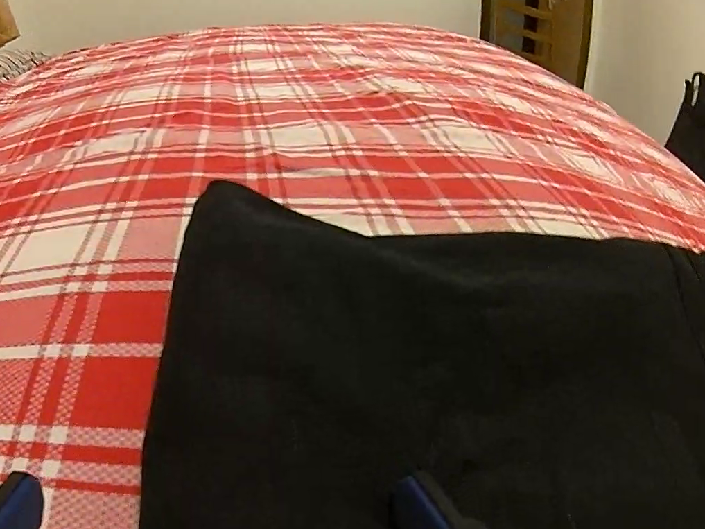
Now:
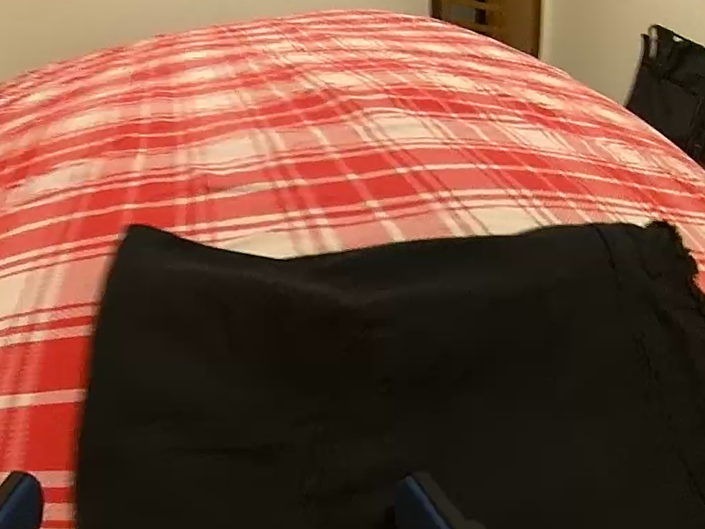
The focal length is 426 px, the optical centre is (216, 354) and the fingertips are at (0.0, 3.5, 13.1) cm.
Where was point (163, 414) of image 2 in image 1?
[256, 371]
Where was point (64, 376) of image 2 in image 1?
[127, 329]
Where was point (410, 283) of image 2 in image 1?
[503, 270]
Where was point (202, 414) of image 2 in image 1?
[301, 374]
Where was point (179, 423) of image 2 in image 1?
[275, 381]
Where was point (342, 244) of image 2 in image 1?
[420, 231]
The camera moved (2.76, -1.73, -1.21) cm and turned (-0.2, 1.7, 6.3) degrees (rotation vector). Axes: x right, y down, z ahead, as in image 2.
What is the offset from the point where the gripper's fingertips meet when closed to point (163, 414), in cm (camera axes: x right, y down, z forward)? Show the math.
Match in image 1: (256, 371)
Lens distortion: small
Corrected for the turn = (256, 371) rotated by (0.2, -1.7, -6.3) degrees = (245, 366)
Disparity in x = 245 - 163 = 82 px
Pixels from centre = 245 - 216 = 29 px
Depth = (focal length * move right - pixels from centre * move ahead) / disparity = (426 * 2.76 - 29 * (-1.21)) / 82 = (1175.76 - (-35.09)) / 82 = 1210.85 / 82 = 14.8 cm
Right of the camera = (x - centre x) * depth / focal length = (163 - 216) * 14.8 / 426 = -1.8 cm
Down from the camera = (y - centre y) * depth / focal length = (414 - 354) * 14.8 / 426 = 2.1 cm
Offset = (right, down, depth) - fingertips = (-1.8, 2.1, 14.8) - (0.0, 3.5, 13.1) = (-1.8, -1.4, 1.7) cm
Would the fingertips close on that exact spot? no
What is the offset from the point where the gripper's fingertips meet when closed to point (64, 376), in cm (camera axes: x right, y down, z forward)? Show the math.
Match in image 1: (127, 329)
Lens distortion: too large to triangulate
Depth by eye ~ 19.4 cm
Right of the camera ~ -7.3 cm
Down from the camera ~ 1.0 cm
Offset = (right, down, depth) - fingertips = (-7.3, 1.0, 19.4) - (0.0, 3.5, 13.1) = (-7.3, -2.5, 6.3) cm
Would the fingertips close on that exact spot? no
